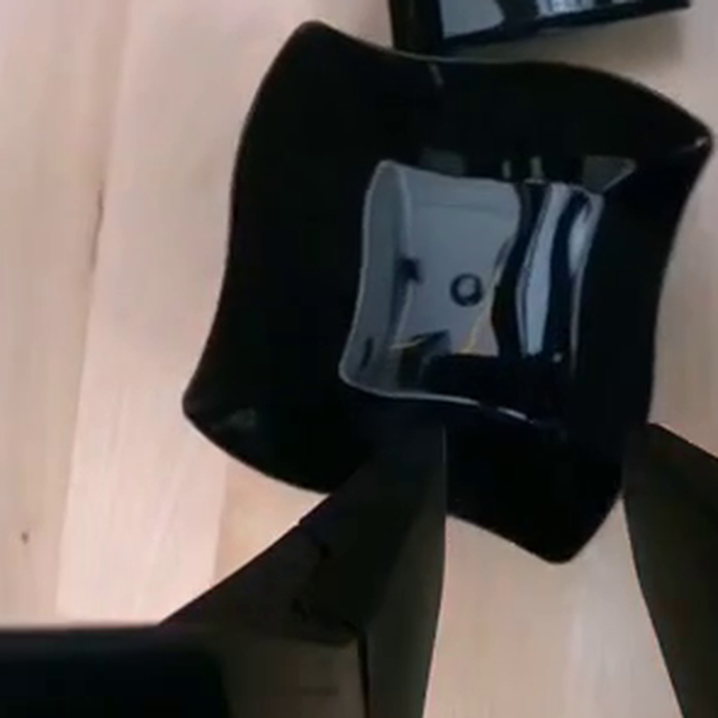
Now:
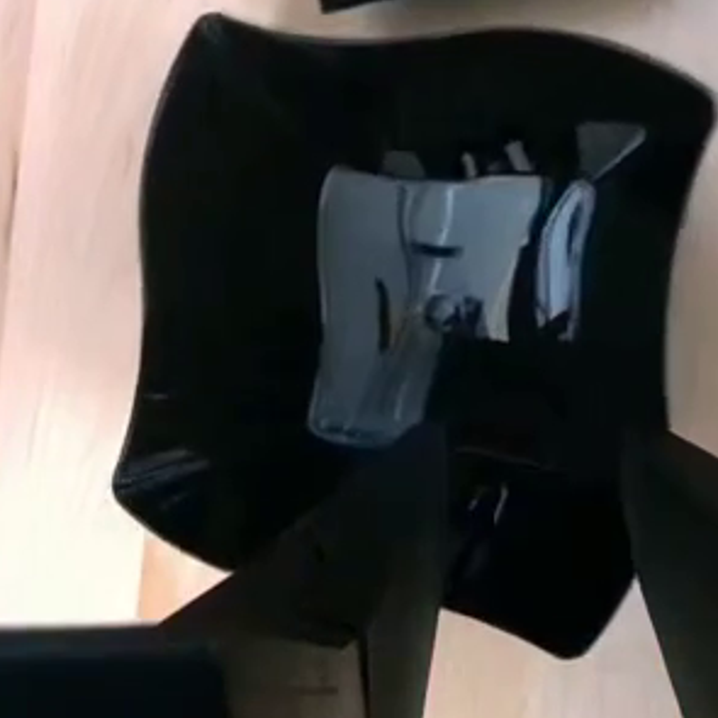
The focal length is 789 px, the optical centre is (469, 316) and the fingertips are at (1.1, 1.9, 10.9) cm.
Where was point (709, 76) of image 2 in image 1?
[708, 116]
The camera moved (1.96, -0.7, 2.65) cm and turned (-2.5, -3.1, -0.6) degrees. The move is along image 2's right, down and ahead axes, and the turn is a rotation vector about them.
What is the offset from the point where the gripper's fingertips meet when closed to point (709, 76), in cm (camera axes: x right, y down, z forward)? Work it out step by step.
In image 1: (708, 116)
Lens distortion: small
With the camera's turn undone = (708, 116) rotated by (2.5, 3.1, 0.6) degrees = (761, 78)
Parallax in x = 761 - 709 = 52 px
Pixels from centre = 761 - 469 = 292 px
Depth = (focal length · move right - pixels from centre · move ahead) / parallax = (789 · 1.96 - 292 · 2.65) / 52 = (1546.44 - 773.8) / 52 = 772.64 / 52 = 14.9 cm
Right of the camera = (x - centre x) · depth / focal length = (709 - 469) · 14.9 / 789 = 4.5 cm
Down from the camera = (y - centre y) · depth / focal length = (76 - 316) · 14.9 / 789 = -4.5 cm
Offset = (right, down, depth) - fingertips = (4.5, -4.5, 14.9) - (1.1, 1.9, 10.9) = (3.4, -6.4, 4.0) cm
Is that point where the fingertips would close? no
